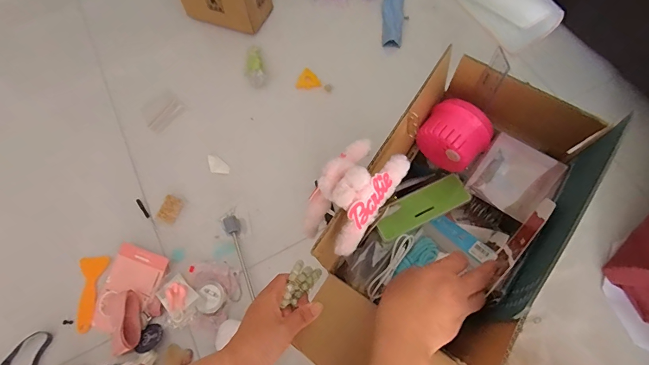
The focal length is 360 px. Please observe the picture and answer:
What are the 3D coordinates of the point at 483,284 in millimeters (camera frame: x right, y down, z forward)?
(165, 106, 373)

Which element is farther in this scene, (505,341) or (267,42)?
(267,42)

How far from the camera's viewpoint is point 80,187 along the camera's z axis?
199.3 centimetres

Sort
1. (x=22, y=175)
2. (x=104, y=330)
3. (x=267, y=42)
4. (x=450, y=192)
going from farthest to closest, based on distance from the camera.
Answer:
(x=22, y=175) → (x=267, y=42) → (x=104, y=330) → (x=450, y=192)

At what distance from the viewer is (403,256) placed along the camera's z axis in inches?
18.99

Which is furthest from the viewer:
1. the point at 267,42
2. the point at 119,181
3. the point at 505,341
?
the point at 119,181

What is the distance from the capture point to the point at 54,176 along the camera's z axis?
192.3 cm

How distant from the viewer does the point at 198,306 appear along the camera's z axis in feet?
1.956

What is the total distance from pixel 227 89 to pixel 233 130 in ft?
0.281

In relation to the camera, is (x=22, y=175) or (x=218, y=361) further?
(x=22, y=175)

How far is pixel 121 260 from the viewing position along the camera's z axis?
24.33 inches

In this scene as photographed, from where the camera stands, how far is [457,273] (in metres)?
0.368

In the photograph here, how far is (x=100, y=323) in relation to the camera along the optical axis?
1.940ft

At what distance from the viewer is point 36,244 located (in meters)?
2.026

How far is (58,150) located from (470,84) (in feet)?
6.777

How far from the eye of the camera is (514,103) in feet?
1.324

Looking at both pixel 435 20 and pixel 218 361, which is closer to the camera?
pixel 218 361

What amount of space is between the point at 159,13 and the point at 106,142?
0.846 metres

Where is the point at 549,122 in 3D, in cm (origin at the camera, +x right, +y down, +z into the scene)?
(26.2, -6.9, 42.0)

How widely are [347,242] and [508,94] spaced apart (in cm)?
23.9

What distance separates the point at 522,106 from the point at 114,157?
2.195 meters

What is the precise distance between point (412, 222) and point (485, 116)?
167 millimetres

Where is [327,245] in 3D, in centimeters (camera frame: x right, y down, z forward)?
(0.4, 6.5, 37.3)
